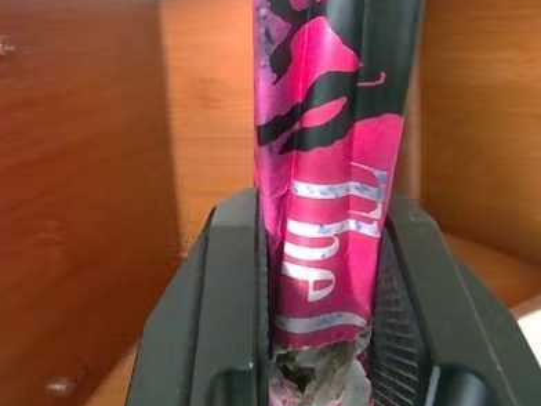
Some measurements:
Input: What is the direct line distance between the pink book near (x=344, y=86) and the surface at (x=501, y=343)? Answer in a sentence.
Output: They're about 3.6 cm apart.
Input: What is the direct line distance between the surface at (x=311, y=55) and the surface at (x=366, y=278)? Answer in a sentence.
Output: They're about 3.1 cm apart.
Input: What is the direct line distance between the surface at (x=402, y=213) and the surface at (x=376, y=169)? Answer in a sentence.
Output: They're about 1.5 cm apart.
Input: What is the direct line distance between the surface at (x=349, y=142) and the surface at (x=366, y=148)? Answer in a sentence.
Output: They're about 0.2 cm apart.
